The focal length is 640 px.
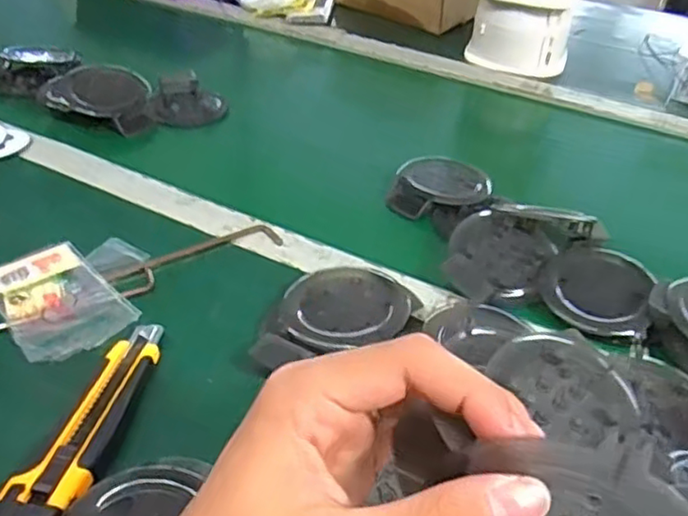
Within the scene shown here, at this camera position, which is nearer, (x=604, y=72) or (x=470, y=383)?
(x=470, y=383)

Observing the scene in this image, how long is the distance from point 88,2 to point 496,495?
45.67 inches

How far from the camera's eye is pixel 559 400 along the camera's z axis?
1.162ft

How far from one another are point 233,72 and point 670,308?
31.22 inches

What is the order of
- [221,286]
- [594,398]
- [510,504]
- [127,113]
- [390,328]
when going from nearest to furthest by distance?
[510,504]
[594,398]
[390,328]
[221,286]
[127,113]

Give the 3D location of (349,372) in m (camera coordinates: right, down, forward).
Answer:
(0.002, 0.036, 0.204)

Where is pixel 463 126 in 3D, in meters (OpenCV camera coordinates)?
(0.184, -0.202, 0.980)

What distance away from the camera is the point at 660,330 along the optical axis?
18.26 inches

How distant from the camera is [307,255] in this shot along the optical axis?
0.53m

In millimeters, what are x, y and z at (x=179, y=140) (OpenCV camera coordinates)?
(-269, -192, 1073)

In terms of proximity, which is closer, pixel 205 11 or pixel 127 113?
pixel 127 113

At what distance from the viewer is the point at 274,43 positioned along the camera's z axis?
1.01m

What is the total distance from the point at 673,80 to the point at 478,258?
0.53 meters

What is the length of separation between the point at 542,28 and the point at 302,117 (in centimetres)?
42.5

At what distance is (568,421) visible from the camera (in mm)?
347

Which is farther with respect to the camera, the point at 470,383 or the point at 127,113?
the point at 127,113

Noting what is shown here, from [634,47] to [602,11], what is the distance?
0.14 metres

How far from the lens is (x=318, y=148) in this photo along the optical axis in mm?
1101

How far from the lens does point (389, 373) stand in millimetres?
199

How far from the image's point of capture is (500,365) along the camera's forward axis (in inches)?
14.21

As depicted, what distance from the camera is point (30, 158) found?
63.5cm

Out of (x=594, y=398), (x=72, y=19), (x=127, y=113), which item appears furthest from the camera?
(x=72, y=19)

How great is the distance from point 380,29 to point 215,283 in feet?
2.22
